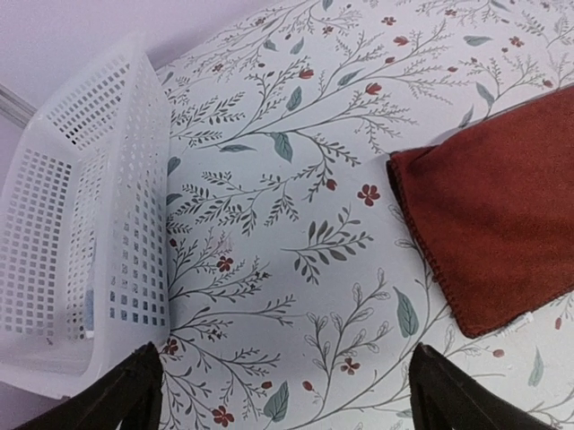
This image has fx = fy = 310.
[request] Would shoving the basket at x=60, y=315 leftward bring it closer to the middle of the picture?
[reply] no
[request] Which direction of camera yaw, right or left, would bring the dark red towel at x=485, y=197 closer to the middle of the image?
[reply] right
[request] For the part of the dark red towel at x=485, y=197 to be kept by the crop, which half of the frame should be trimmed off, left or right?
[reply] left
